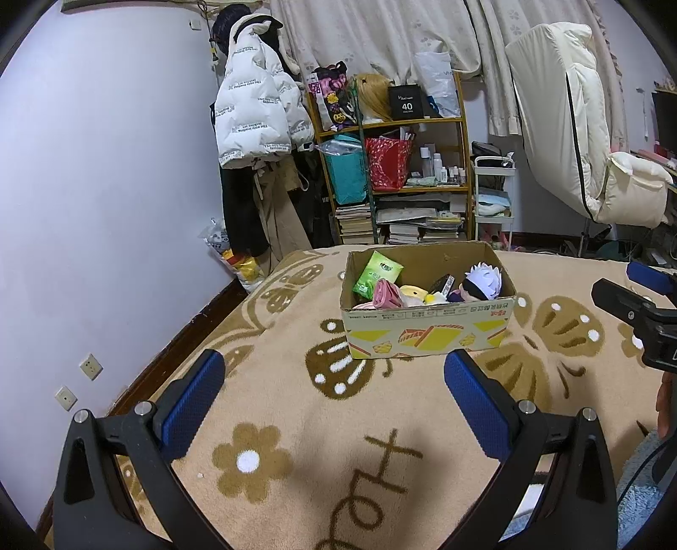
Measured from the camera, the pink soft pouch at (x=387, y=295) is 12.7 inches away.
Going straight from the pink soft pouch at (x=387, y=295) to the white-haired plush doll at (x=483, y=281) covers 5.8 inches.
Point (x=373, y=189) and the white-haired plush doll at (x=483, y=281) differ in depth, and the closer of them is the white-haired plush doll at (x=483, y=281).
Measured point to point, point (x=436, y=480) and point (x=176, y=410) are 11.4 inches apart.
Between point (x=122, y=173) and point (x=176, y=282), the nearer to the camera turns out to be point (x=122, y=173).
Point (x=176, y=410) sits 2.5 inches from the camera.
